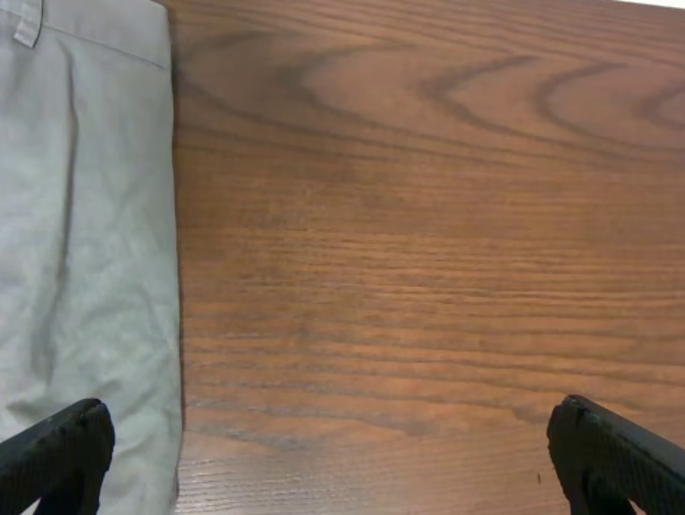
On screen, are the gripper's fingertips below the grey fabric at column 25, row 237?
Yes.
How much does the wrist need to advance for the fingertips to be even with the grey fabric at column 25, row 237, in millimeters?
Approximately 153 mm.
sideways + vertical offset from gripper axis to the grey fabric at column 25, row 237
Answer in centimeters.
16.3 cm to the left; 2.6 cm down.
